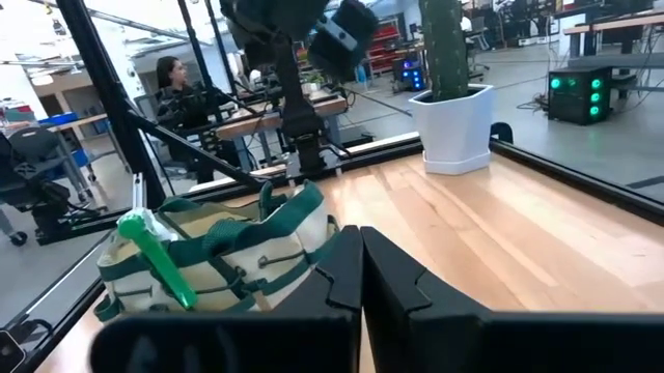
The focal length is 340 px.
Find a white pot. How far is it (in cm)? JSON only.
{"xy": [452, 122], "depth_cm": 56.6}
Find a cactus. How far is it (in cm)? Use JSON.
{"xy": [446, 37], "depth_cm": 55.3}
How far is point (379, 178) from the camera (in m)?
0.67
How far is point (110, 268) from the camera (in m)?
0.26
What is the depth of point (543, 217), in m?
0.42
